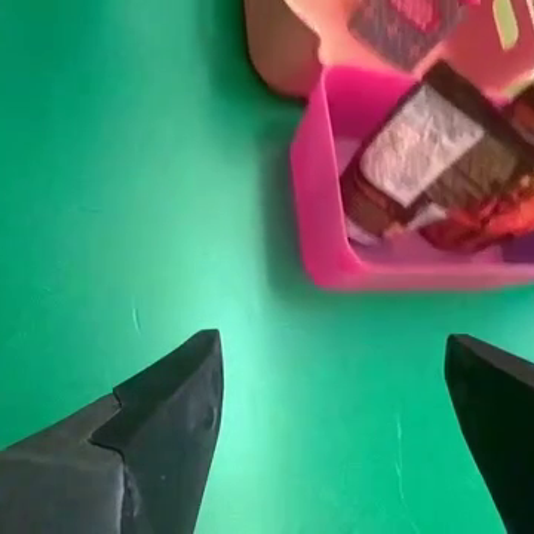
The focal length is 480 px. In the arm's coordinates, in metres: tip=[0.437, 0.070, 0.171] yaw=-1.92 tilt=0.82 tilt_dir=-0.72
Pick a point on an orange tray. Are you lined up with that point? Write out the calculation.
Orange tray: at (301, 39)
Spot straight below the gripper: (203, 419)
Gap right in the picture: about 0.026 m
Gap up in the picture: about 0.203 m
Picture right, in the arm's axes = (cos(yaw), sin(yaw)) = (cos(-1.92), sin(-1.92)) = (-0.342, -0.940)
Picture up, in the arm's axes = (-sin(yaw), cos(yaw)) = (0.940, -0.342)
Move = gap right * picture right + gap up * picture up = 0.026 * (-0.342, -0.940) + 0.203 * (0.940, -0.342) = (0.182, -0.094) m
Goal = tip + move = (0.437, 0.070) + (0.182, -0.094) = (0.619, -0.024) m
Distance to move = sqrt(0.182^2 + (-0.094)^2) = 0.205 m
Lined up (within 0.02 m)? 0.205 >= 0.02, so no
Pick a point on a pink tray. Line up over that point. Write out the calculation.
Pink tray: at (355, 95)
Spot straight below the gripper: (203, 419)
Gap right in the picture: about 0.068 m
Gap up in the picture: about 0.189 m
Picture right, in the arm's axes = (cos(yaw), sin(yaw)) = (cos(-1.92), sin(-1.92)) = (-0.342, -0.940)
Picture up, in the arm's axes = (-sin(yaw), cos(yaw)) = (0.940, -0.342)
Move = gap right * picture right + gap up * picture up = 0.068 * (-0.342, -0.940) + 0.189 * (0.940, -0.342) = (0.154, -0.129) m
Goal = tip + move = (0.437, 0.070) + (0.154, -0.129) = (0.591, -0.059) m
Distance to move = sqrt(0.154^2 + (-0.129)^2) = 0.201 m
Already lined up (within 0.02 m)? 0.201 >= 0.02, so no
